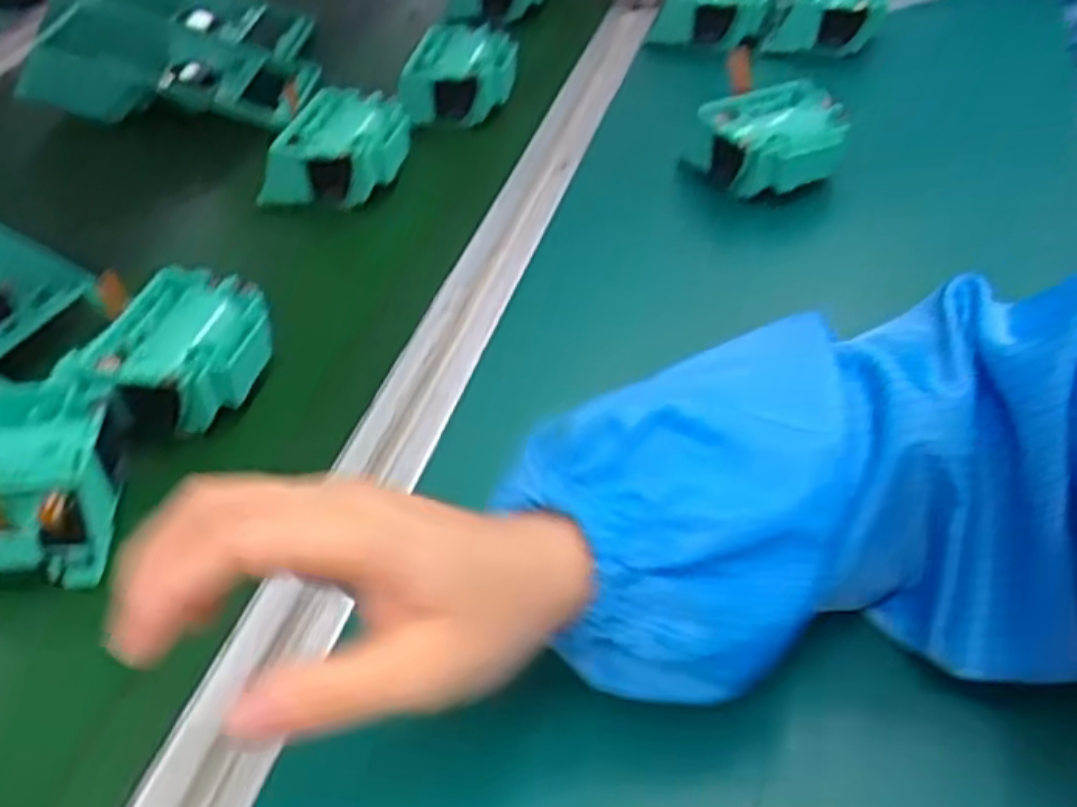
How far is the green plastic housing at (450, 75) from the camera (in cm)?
66.7
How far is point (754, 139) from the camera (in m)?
0.555
